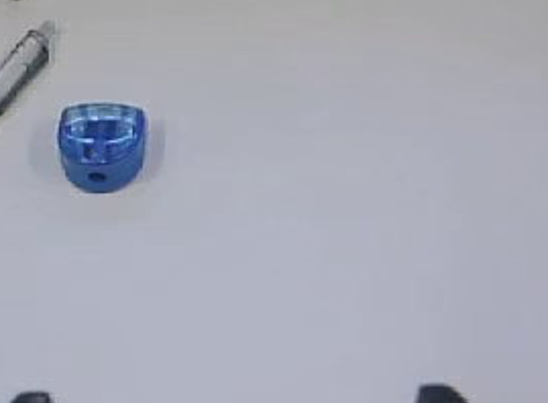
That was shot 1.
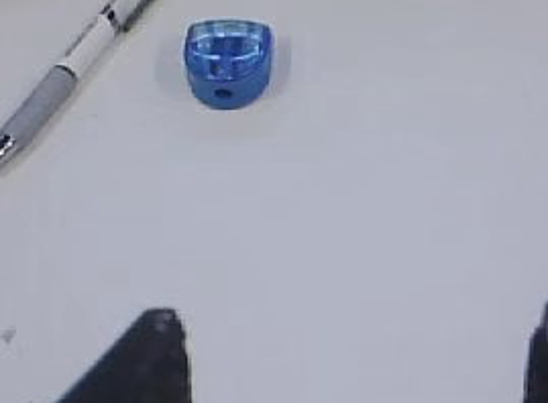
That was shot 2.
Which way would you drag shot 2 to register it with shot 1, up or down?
Down
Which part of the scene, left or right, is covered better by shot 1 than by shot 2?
Right
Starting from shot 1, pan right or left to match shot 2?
Left
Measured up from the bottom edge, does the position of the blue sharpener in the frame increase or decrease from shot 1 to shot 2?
Increase
